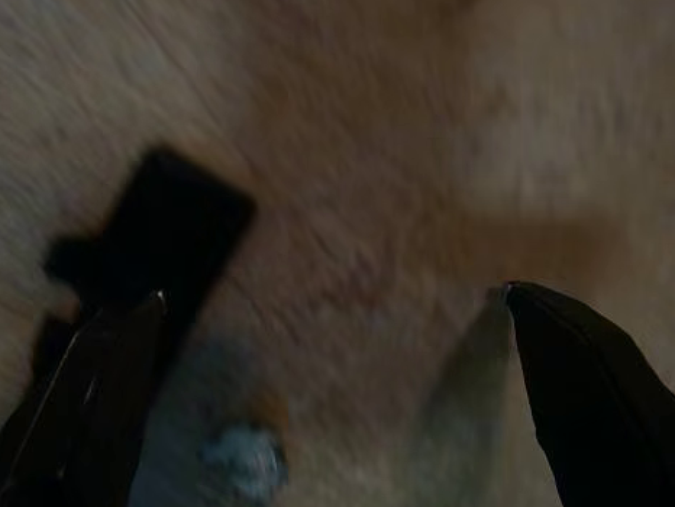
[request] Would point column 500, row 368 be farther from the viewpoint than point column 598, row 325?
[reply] Yes
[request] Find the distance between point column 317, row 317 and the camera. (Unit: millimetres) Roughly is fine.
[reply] 120 mm
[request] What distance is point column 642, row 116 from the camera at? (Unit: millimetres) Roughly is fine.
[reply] 113 mm
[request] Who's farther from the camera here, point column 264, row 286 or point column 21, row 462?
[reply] Point column 264, row 286
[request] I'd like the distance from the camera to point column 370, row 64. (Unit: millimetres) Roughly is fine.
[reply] 112 mm
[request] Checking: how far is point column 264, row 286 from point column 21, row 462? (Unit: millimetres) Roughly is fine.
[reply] 61 mm
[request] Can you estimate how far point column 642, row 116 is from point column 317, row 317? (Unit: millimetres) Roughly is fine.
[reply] 73 mm
